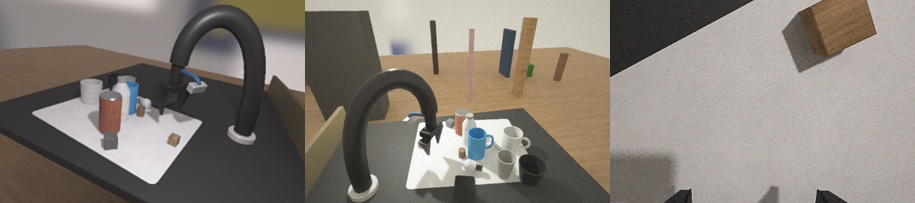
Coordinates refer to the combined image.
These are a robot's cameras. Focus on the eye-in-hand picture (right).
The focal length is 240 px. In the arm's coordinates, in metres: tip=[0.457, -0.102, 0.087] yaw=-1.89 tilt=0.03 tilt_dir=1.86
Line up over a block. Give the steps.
Block: at (838, 21)
Where the gripper would land: (751, 152)
Gap right in the image: about 0.042 m
Gap up in the image: about 0.090 m
Image right, in the arm's axes = (cos(yaw), sin(yaw)) = (cos(-1.89), sin(-1.89)) = (-0.314, -0.949)
Image up, in the arm's axes = (-sin(yaw), cos(yaw)) = (0.949, -0.314)
Move = gap right * image right + gap up * image up = 0.042 * (-0.314, -0.949) + 0.090 * (0.949, -0.314) = (0.072, -0.068) m
Target = tip + move = (0.457, -0.102) + (0.072, -0.068) = (0.529, -0.170) m
Length of the move = sqrt(0.072^2 + (-0.068)^2) = 0.099 m
Lined up before moving (within 0.02 m)? 0.099 >= 0.02, so no
